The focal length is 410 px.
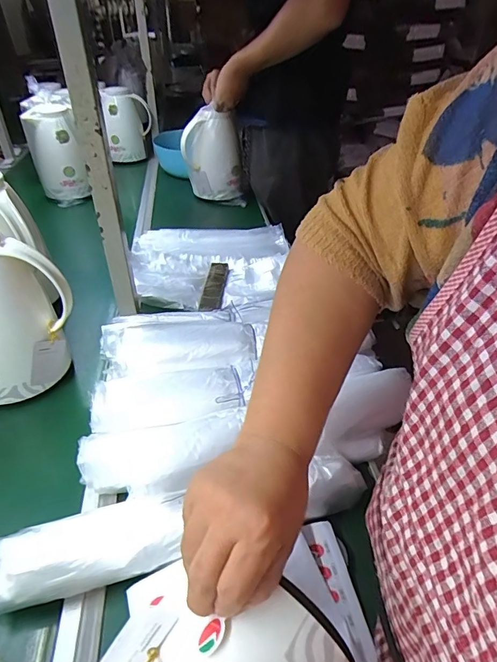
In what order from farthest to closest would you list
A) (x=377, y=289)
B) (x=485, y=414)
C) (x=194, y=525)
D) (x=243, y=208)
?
(x=243, y=208) > (x=377, y=289) > (x=194, y=525) > (x=485, y=414)

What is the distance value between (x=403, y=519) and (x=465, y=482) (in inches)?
2.86

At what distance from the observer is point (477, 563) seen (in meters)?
0.198

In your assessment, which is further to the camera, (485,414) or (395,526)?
(395,526)

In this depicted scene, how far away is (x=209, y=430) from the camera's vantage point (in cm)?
46.7

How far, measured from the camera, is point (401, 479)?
10.73 inches

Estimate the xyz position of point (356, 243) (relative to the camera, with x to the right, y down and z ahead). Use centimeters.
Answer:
(8.6, -6.9, 32.4)

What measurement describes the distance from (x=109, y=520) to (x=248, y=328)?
1.012ft

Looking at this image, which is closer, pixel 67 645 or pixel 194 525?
pixel 194 525

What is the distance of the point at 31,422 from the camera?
2.106ft

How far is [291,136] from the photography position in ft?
3.929

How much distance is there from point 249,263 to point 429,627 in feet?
2.495

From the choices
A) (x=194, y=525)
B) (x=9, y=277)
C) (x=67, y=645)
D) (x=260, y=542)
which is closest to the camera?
(x=260, y=542)

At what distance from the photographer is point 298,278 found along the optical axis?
340mm

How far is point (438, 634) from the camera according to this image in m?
0.239

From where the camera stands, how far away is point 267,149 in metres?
1.146

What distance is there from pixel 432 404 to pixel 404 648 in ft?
0.581

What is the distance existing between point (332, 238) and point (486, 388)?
0.167 m

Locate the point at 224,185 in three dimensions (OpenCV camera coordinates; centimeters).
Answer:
(-7.5, -45.7, 127.9)

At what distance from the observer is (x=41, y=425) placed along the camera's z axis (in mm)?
650

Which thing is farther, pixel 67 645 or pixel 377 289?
pixel 67 645

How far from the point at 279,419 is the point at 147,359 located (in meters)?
0.322

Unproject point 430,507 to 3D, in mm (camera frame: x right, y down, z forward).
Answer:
(108, 105, 242)
